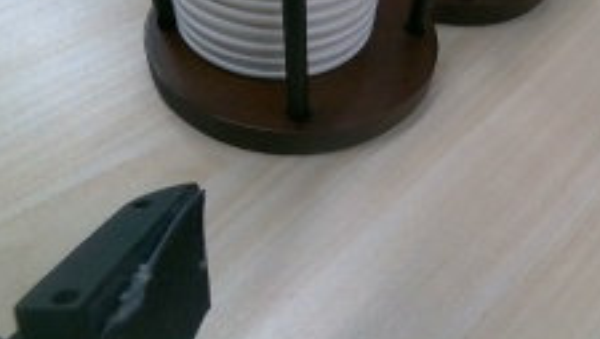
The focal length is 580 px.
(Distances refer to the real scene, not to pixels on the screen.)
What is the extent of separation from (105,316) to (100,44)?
17.8 centimetres

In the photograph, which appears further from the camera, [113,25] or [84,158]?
[113,25]

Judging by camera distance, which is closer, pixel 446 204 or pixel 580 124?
pixel 446 204

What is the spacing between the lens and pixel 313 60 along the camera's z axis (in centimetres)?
19.6

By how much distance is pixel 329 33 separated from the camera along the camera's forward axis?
191 millimetres

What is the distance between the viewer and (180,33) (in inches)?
8.43

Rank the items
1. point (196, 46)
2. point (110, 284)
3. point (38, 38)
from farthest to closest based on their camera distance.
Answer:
point (38, 38) > point (196, 46) > point (110, 284)

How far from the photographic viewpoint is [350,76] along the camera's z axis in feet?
0.665

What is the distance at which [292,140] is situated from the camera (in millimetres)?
188

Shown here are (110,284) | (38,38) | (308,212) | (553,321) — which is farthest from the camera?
(38,38)

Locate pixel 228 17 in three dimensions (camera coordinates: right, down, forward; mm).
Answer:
(-22, -47, 185)

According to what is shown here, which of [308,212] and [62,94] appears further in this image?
[62,94]

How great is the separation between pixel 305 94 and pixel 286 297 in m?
0.062

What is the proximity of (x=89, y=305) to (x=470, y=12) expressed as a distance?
0.692 ft

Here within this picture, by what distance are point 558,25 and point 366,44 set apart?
97 mm

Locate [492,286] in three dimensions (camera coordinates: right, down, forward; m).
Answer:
(0.056, 0.034, 0.163)

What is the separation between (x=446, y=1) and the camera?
234 mm

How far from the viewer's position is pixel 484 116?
0.209 meters

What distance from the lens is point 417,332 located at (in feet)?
0.506

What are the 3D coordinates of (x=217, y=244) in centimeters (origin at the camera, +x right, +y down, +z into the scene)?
(-2.3, 2.2, 17.2)

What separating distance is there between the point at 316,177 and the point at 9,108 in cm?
10.5

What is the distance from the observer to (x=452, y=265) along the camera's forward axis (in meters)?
0.168
